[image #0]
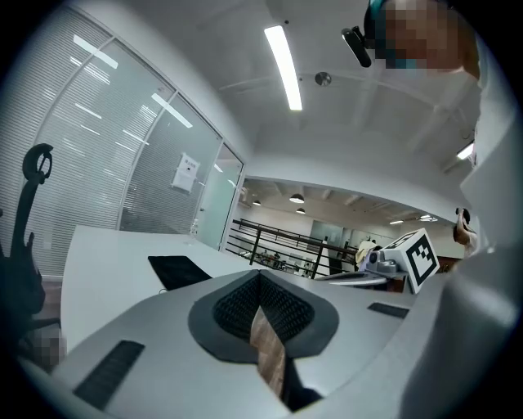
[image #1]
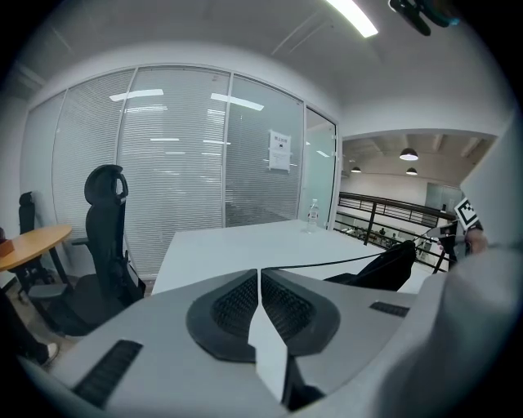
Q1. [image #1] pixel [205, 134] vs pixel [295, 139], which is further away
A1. Pixel [295, 139]

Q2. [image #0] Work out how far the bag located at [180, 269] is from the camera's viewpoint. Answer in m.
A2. About 0.52 m

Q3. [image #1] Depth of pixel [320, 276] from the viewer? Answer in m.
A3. About 0.37 m

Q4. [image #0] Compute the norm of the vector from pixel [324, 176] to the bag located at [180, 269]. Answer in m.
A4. About 2.50 m

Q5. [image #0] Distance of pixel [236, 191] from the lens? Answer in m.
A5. About 2.71 m

